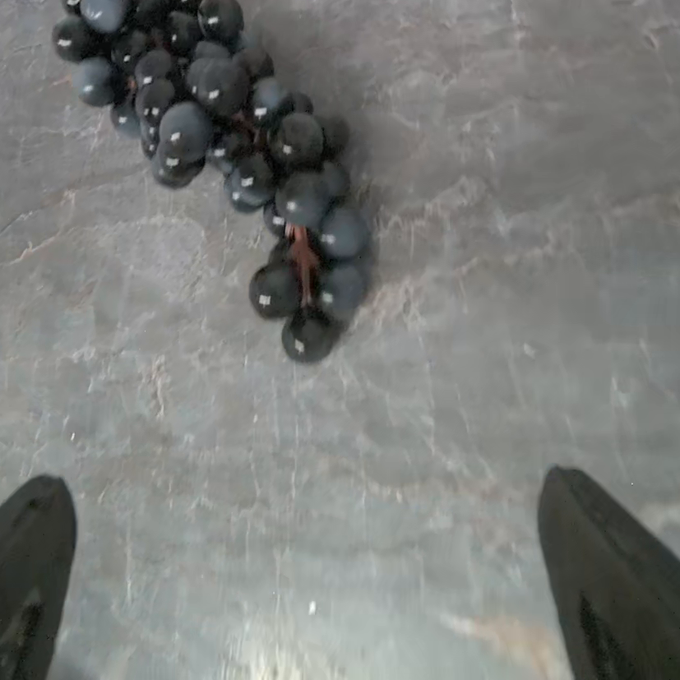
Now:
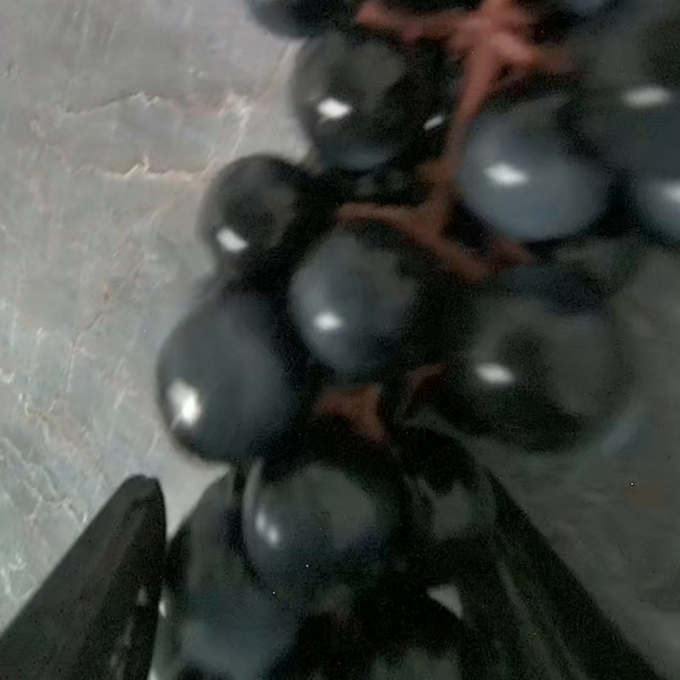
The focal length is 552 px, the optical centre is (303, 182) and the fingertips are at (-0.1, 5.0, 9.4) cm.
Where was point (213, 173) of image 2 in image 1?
[63, 228]
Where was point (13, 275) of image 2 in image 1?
out of view
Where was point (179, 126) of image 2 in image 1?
[43, 218]
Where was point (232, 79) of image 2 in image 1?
[65, 184]
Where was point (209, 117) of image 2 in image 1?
[57, 207]
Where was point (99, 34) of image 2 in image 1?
out of view
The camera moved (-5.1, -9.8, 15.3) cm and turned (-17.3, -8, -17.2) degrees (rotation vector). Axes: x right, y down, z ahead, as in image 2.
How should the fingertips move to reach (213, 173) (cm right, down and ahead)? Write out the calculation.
In image 1: (63, 228)
Lens distortion: small
Corrected for the turn = (63, 228) rotated by (17.3, 8, 17.2) degrees = (164, 1)
Shift in y = 1 - 173 = -172 px
Pixels from centre = 1 - 182 = -181 px
Depth = (focal length · move down - pixels from centre · move ahead) / shift = (552 · (-9.8) - (-181) · 15.3) / (-172) = (-5409.6 - (-2769.3)) / (-172) = -2640.3 / (-172) = 15.4 cm
Right of the camera = (x - centre x) · depth / focal length = (213 - 303) · 15.4 / 552 = -2.5 cm
Down from the camera = (y - centre y) · depth / focal length = (173 - 182) · 15.4 / 552 = -0.3 cm
Offset = (right, down, depth) - fingertips = (-2.5, -0.3, 15.4) - (-0.1, 5.0, 9.4) = (-2.4, -5.3, 6.0) cm
Between the fingers? no
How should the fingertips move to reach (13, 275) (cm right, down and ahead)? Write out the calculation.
In image 1: out of view, so can't triangulate
Depth ≈ 20.4 cm
Right of the camera ≈ -10.7 cm
Down from the camera ≈ 3.2 cm
Offset = (right, down, depth) - fingertips = (-10.7, 3.2, 20.4) - (-0.1, 5.0, 9.4) = (-10.6, -1.8, 11.0) cm
Between the fingers? no
